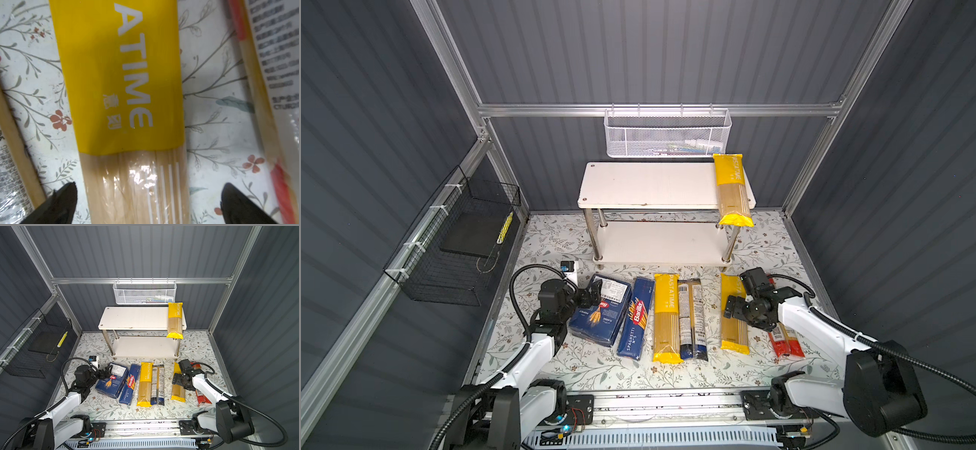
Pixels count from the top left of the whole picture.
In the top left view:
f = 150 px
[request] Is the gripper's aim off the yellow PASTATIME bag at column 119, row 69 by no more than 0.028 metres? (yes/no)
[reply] No.
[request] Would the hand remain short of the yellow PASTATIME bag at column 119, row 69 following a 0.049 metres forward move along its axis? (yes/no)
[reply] No.
